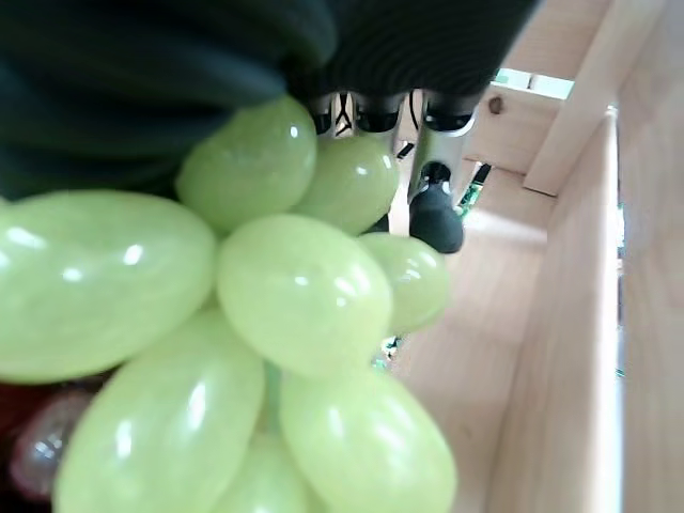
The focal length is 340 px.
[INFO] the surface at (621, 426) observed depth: 12 cm
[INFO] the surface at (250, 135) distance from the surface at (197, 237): 2 cm
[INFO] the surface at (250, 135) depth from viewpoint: 6 cm
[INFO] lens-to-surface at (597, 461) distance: 11 cm
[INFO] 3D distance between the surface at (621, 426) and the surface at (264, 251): 14 cm
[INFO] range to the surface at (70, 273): 5 cm
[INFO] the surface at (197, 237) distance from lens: 6 cm
